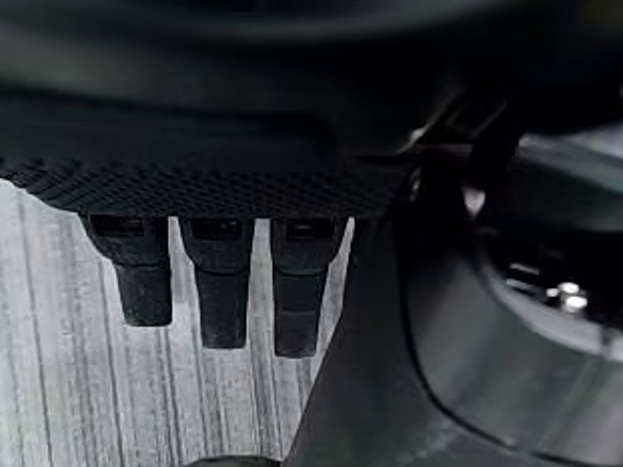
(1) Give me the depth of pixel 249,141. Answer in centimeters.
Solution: Looks like 6.2 cm.
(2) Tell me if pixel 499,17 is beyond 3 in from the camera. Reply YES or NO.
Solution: NO
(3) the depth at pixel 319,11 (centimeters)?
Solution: That's 5.1 cm.
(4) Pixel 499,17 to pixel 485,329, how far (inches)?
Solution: approx 1.0 in
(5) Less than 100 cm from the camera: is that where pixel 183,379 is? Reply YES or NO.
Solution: YES
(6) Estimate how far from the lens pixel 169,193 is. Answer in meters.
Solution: 0.084 m from the camera.
